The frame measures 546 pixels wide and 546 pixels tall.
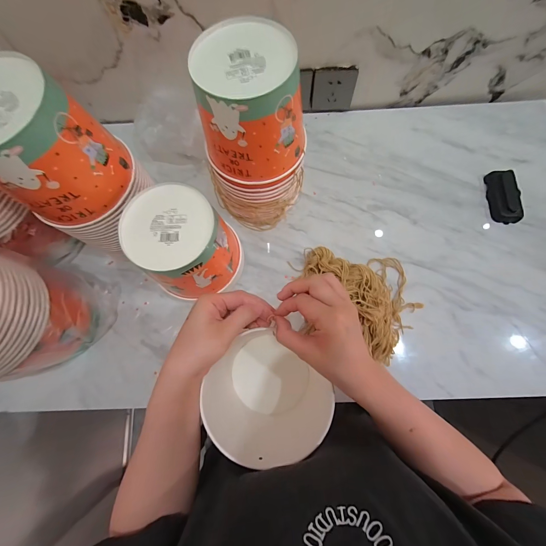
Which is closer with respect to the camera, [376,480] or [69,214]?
[376,480]

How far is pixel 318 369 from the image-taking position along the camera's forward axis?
291 mm

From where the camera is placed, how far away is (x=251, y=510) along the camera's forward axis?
0.24 m

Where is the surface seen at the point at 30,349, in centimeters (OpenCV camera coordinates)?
(-32.1, 10.1, 35.1)

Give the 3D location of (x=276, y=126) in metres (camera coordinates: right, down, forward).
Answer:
(0.004, -0.185, 0.337)

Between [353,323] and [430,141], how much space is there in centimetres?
50.6

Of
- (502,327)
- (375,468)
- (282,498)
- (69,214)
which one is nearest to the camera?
(282,498)

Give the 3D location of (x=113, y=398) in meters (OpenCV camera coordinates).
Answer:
(-0.273, 0.214, 0.453)

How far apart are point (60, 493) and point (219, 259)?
758 mm

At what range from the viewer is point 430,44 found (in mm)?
480

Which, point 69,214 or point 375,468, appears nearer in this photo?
point 375,468

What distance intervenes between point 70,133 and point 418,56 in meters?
0.59

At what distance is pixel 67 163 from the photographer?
0.30 m

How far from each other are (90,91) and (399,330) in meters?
0.76

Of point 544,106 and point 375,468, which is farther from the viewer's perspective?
point 544,106

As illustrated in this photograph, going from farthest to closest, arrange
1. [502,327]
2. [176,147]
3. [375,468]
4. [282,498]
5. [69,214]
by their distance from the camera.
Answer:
[176,147], [502,327], [69,214], [375,468], [282,498]

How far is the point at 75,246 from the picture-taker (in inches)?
20.58

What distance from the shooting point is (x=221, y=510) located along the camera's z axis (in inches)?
10.03

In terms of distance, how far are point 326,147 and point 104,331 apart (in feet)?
1.86

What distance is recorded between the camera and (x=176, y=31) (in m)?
0.44

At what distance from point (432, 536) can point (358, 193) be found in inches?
19.54

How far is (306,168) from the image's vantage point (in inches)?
21.62

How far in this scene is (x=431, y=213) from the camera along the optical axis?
0.53 m
